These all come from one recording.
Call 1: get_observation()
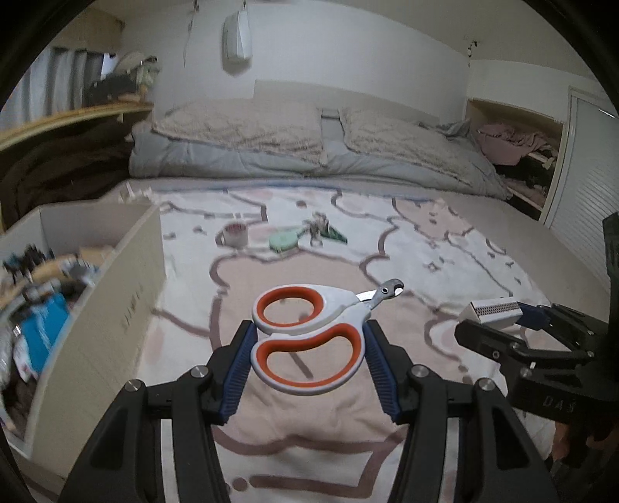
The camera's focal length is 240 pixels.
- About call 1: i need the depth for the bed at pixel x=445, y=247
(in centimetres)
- 44.9 centimetres.
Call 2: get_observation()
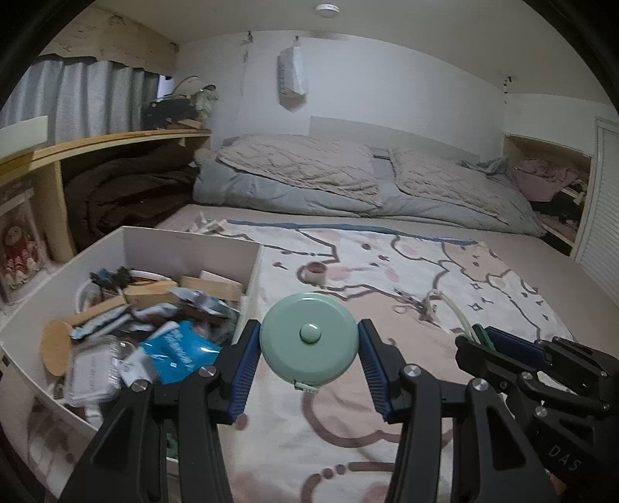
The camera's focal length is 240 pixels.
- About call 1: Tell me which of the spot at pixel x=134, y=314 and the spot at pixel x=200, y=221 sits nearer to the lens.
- The spot at pixel x=134, y=314 sits closer.
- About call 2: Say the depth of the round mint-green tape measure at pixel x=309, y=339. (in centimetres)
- Estimated at 10.7 centimetres.
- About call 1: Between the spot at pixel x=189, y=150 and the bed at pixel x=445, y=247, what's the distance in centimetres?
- 82.6 centimetres or so.
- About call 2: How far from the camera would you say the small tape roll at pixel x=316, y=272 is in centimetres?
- Depth: 46.0 centimetres.
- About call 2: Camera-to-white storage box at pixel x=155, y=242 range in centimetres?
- Around 33.6 centimetres.
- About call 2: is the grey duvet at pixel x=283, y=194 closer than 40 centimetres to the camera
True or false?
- False.
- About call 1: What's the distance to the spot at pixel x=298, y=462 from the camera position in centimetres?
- It's about 13.5 centimetres away.
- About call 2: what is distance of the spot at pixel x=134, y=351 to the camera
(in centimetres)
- Looks like 18.0 centimetres.
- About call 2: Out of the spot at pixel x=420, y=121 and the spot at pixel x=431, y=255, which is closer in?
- The nearer one is the spot at pixel x=431, y=255.
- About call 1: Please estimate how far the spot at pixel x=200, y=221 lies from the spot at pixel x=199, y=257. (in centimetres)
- It's about 13.1 centimetres.
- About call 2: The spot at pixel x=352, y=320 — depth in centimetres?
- The depth is 11.6 centimetres.
